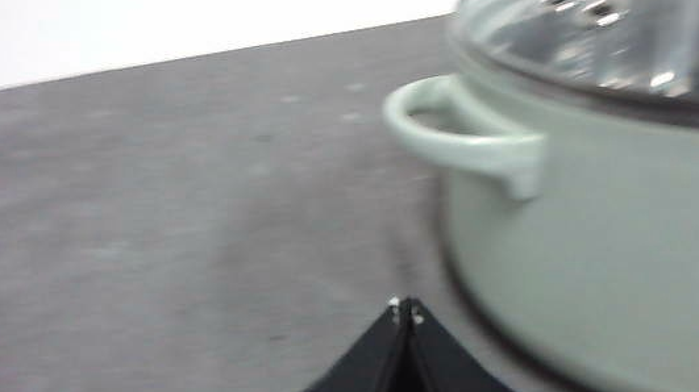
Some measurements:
(1) does the gripper's pointing line pass within 30 mm of the pot located at (625, 149)
Solution: No.
(2) How far past the fingertips, in the pointing direction, is the pot located at (625, 149)? A rough figure will do.
Solution: About 61 mm.
